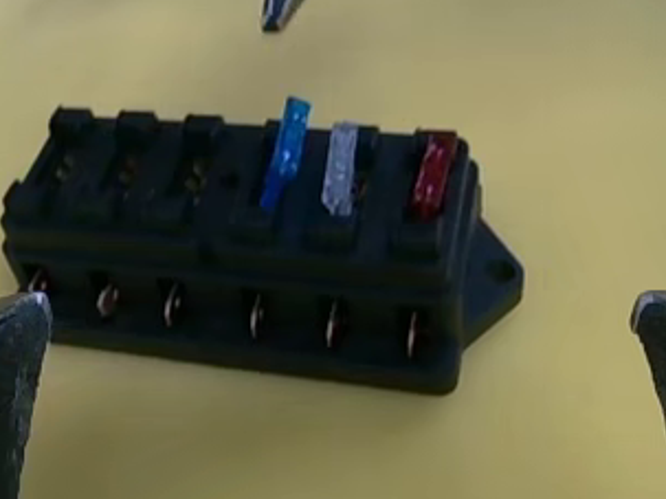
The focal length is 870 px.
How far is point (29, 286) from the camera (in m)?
0.172
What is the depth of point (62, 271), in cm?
16.8
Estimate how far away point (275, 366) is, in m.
0.159
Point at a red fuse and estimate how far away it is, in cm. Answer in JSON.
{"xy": [429, 190], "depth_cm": 14.5}
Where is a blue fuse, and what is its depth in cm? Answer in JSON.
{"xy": [284, 168], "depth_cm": 15.3}
